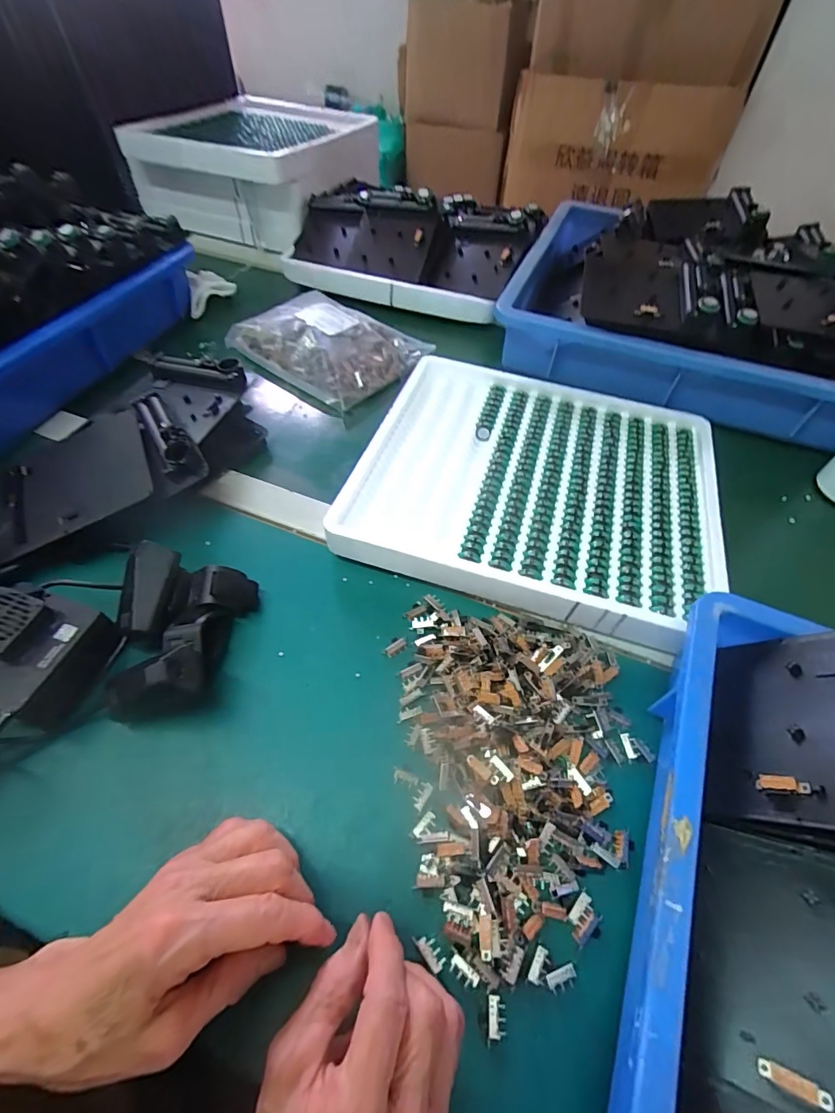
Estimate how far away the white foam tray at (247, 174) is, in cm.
77.5
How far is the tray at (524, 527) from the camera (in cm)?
44.2
